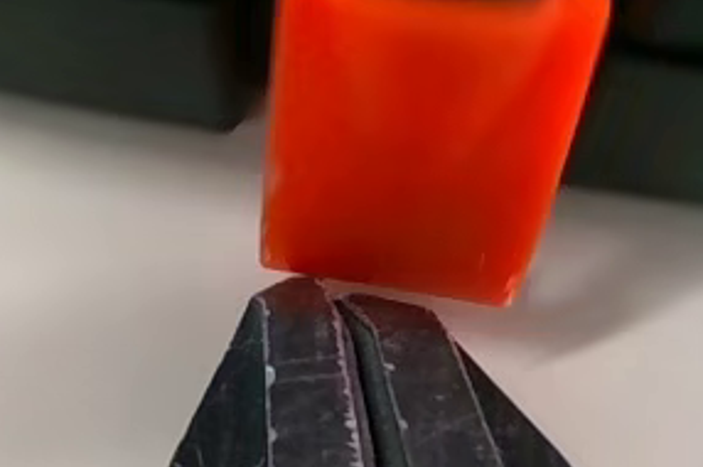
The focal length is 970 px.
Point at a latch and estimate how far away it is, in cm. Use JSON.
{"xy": [428, 99], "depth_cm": 7.9}
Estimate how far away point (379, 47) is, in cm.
7.6
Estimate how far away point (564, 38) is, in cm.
7.4
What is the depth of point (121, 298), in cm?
10.3
